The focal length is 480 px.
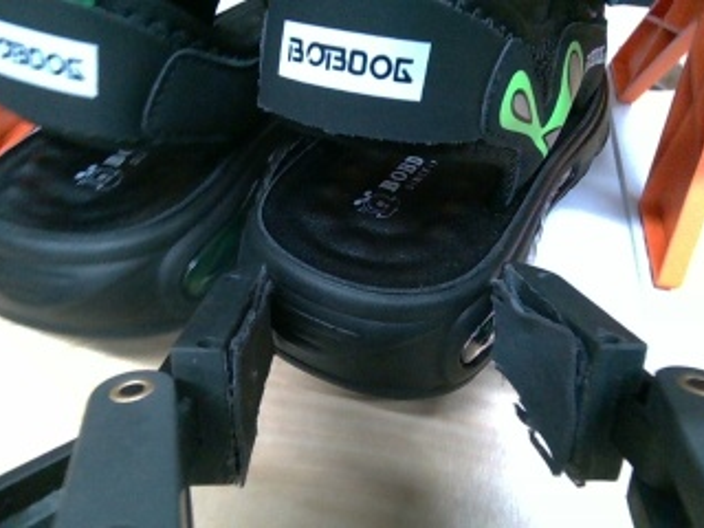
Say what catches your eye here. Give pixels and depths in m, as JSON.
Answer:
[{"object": "sandal", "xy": [419, 221], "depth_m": 0.105}]

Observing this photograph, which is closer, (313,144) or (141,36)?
(141,36)

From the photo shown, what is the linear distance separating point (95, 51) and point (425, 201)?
74mm

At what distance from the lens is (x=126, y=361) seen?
0.137 metres

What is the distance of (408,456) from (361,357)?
0.045 meters

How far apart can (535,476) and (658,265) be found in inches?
2.91

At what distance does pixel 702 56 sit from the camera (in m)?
0.144

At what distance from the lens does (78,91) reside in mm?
87

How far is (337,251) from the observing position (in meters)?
0.096

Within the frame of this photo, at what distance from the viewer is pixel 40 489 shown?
2.34 inches

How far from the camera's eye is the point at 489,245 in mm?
99

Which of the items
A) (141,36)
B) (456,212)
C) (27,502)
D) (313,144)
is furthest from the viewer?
(313,144)

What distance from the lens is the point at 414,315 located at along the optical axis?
8.8 cm

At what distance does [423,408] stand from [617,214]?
9.8 centimetres

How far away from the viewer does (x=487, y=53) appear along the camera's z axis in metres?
0.093

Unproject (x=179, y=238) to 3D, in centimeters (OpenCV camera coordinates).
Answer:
(-4.2, -0.6, 11.6)

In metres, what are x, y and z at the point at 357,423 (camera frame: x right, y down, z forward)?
(0.001, 0.043, 0.128)

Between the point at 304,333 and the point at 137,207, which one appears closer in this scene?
the point at 304,333
